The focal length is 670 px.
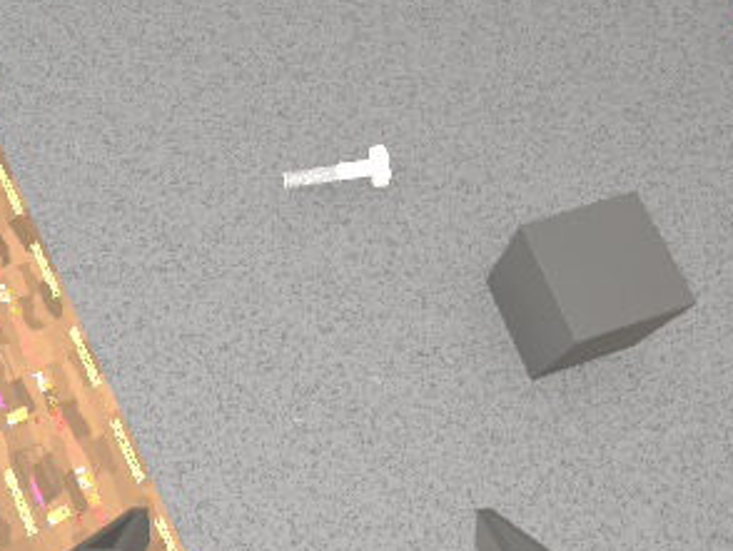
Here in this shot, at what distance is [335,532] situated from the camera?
0.900 feet

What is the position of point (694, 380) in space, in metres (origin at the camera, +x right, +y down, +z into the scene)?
(0.153, 0.051, 0.322)

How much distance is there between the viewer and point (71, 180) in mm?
334

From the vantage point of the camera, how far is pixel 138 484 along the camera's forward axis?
1.024 meters

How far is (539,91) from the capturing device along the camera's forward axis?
0.386m

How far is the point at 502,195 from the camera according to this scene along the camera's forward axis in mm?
355

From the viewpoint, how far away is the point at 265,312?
1.031 feet

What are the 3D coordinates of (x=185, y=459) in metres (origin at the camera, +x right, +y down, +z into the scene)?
(-0.079, 0.081, 0.281)

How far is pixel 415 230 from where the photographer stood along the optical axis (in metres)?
0.341

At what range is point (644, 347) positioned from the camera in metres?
0.327
